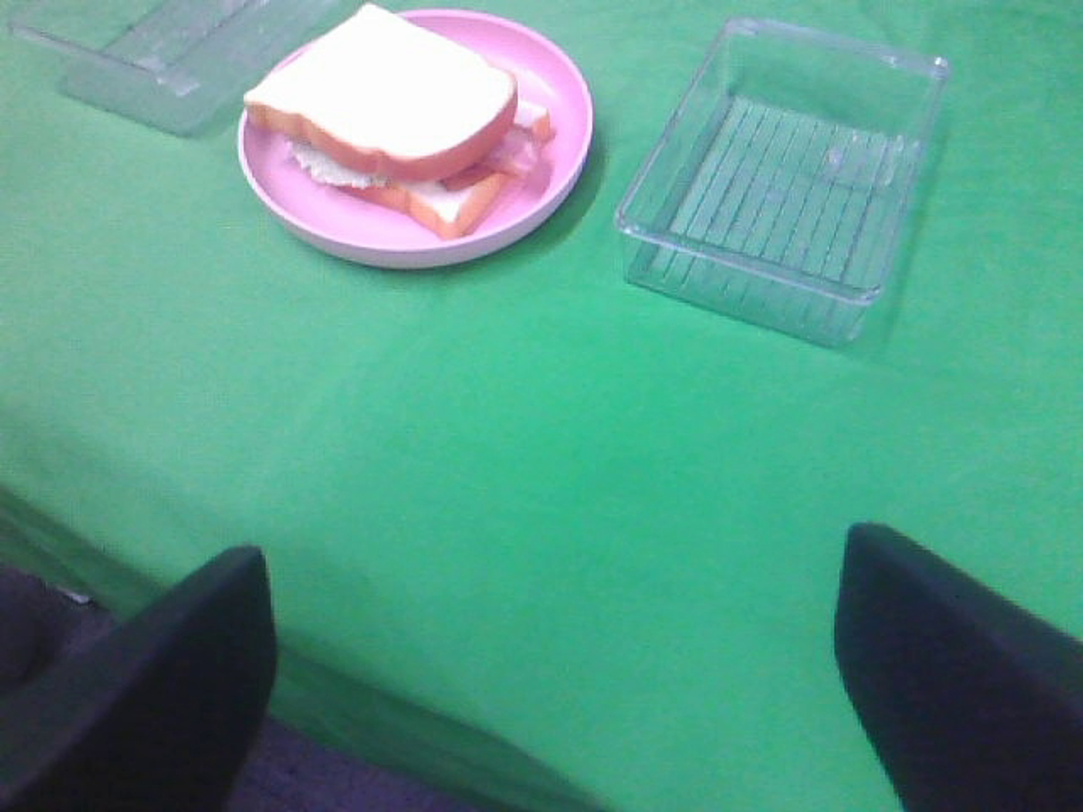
the sandwich, width
Answer in centimeters. Answer in JSON.
Answer:
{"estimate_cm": 10.7}
Work out how far the plate @ (356, 229) is from the sandwich @ (396, 117). Answer in centimeters. Answer in JSON.
Answer:
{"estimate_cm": 6.6}
Measure the sandwich for me, longest side. Answer in centimeters. Answer in JSON.
Answer:
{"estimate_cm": 15.1}
please estimate depth for the sandwich
Answer in centimeters. Answer in JSON.
Answer:
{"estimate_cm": 46.0}
